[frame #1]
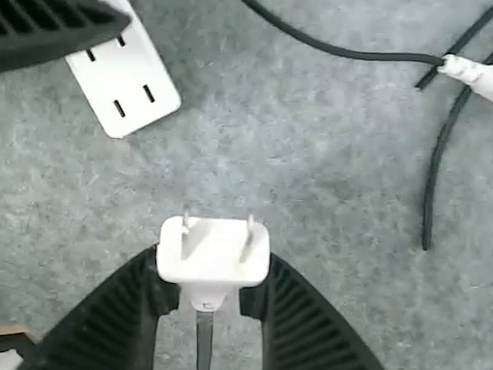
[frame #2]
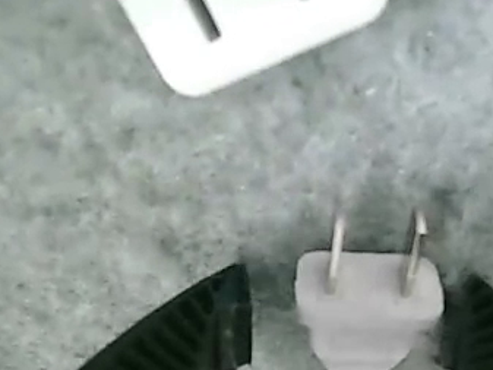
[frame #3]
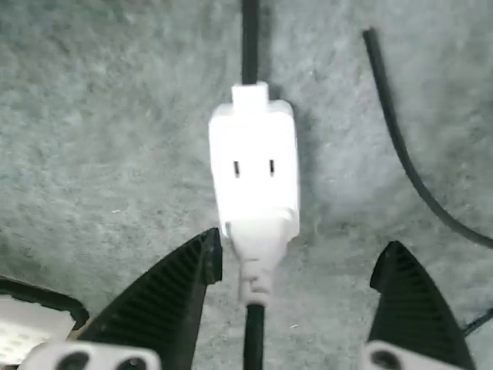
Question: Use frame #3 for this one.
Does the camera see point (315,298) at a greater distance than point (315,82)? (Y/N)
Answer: Y.

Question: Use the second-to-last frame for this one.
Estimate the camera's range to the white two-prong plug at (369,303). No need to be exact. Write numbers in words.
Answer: Four inches.

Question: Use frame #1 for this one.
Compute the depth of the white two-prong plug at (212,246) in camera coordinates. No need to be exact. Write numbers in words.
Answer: Four inches.

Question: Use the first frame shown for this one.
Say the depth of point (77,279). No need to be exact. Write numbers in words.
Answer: Eight inches.

